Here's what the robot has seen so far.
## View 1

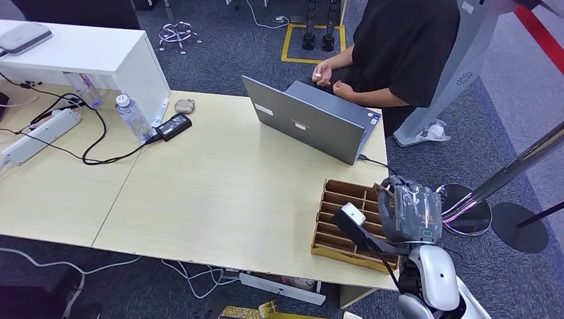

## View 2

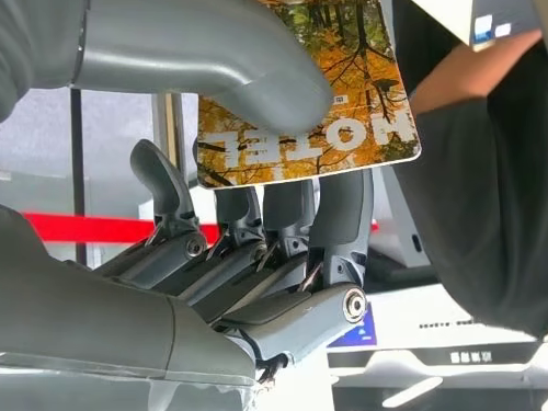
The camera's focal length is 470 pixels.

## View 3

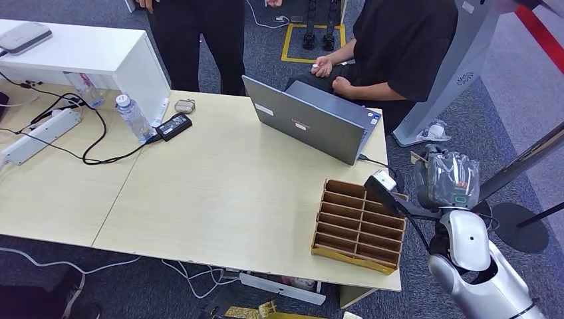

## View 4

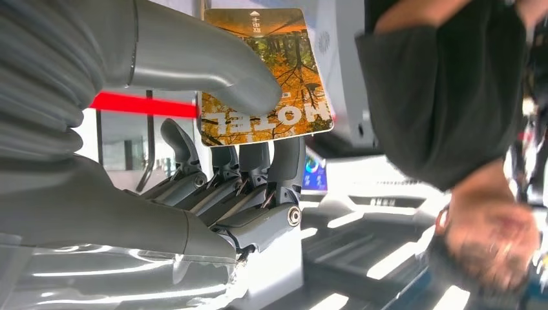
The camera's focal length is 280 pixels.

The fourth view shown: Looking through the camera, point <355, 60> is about 101.1cm away.
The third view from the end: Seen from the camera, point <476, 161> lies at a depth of 60.3cm.
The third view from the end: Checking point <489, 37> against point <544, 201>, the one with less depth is point <489, 37>.
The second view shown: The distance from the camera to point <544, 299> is 61.6cm.
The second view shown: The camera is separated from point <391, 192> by 113.8cm.
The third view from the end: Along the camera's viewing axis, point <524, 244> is 60.2cm out.
